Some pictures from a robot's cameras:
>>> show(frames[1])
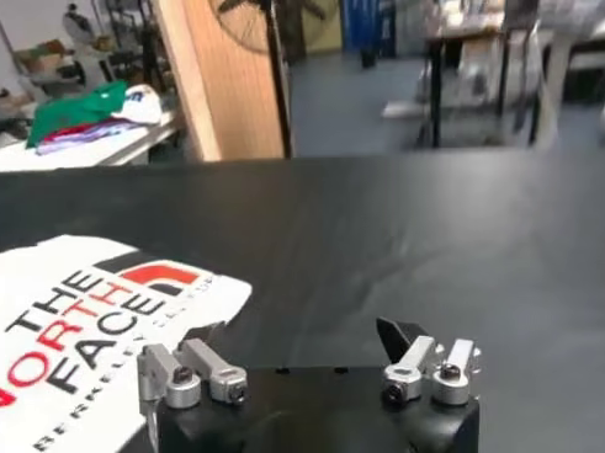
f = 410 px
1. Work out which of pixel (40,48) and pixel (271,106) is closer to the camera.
pixel (271,106)
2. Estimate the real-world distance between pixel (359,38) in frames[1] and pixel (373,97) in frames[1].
2.84 m
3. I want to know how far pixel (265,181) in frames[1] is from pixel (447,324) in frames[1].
0.36 m
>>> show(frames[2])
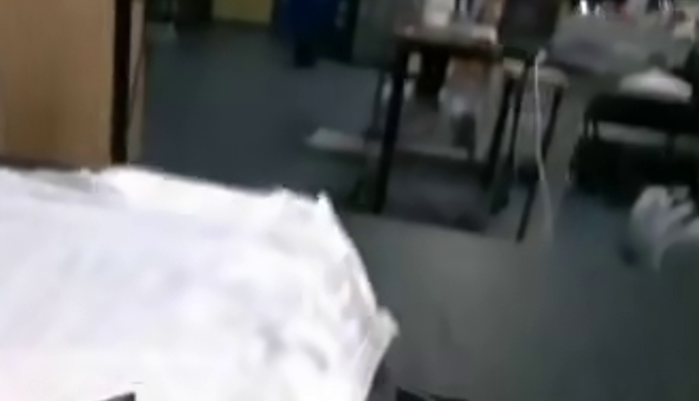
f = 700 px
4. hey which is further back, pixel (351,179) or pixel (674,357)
pixel (351,179)
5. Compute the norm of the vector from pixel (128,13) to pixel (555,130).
0.96 m
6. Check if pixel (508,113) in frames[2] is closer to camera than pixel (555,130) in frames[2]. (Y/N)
N
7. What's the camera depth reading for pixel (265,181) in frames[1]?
0.61 m
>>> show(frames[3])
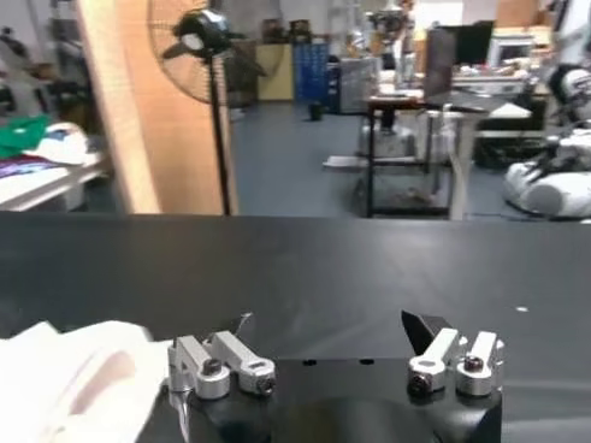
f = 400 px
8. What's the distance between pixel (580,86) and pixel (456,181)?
1.10 m
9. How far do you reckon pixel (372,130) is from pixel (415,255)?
1.86 m
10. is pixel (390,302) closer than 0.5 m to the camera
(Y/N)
Y
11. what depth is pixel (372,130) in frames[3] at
2.25 m
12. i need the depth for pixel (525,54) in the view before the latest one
1.50 m
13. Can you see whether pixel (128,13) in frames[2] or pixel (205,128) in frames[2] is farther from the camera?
pixel (205,128) in frames[2]
